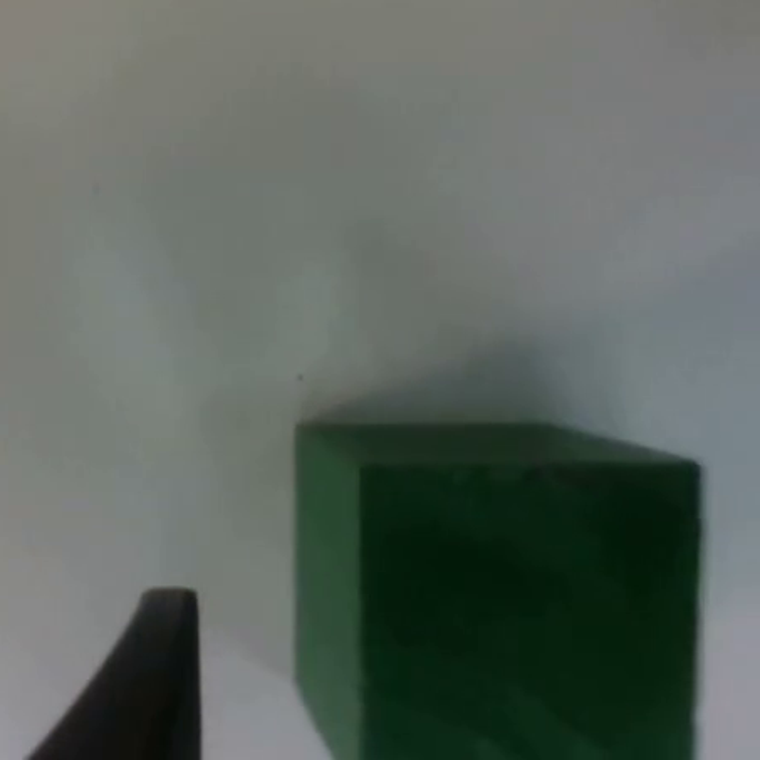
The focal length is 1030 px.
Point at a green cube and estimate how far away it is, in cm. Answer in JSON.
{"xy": [500, 586], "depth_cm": 14.1}
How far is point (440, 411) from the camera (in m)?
0.19
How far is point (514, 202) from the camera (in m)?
0.19
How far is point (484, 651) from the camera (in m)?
0.14
